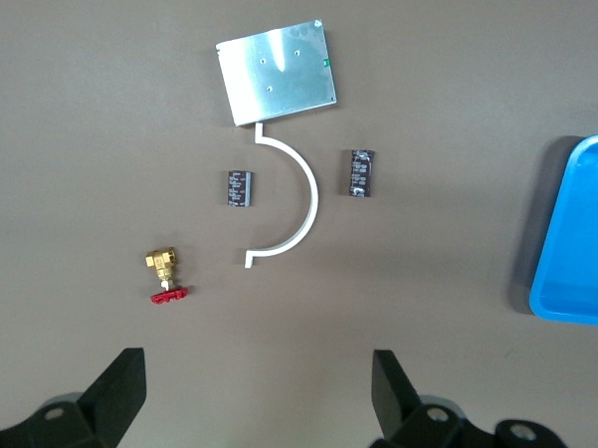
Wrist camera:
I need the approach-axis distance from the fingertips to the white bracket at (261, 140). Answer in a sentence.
Projected onto the approach axis, the distance from the fingertips to the white bracket at (261, 140) comes to 34.8 centimetres.
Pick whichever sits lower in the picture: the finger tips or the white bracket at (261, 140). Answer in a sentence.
The finger tips are lower in the picture.
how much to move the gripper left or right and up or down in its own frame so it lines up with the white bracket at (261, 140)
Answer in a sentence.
Aligning the claw with the white bracket at (261, 140) in the gripper frame takes 1.8 centimetres to the left and 14.1 centimetres up.
